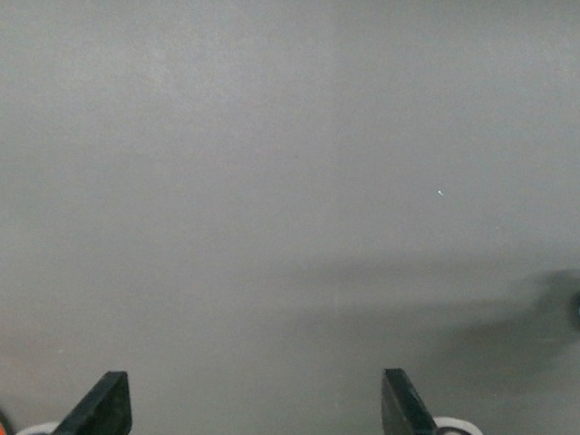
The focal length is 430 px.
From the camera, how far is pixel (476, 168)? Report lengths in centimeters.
55.6
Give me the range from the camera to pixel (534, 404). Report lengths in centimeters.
60.9
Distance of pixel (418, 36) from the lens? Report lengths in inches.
20.8
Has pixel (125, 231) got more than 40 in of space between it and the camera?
Nope
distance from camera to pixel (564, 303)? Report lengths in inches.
23.2
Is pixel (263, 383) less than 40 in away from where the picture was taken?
Yep
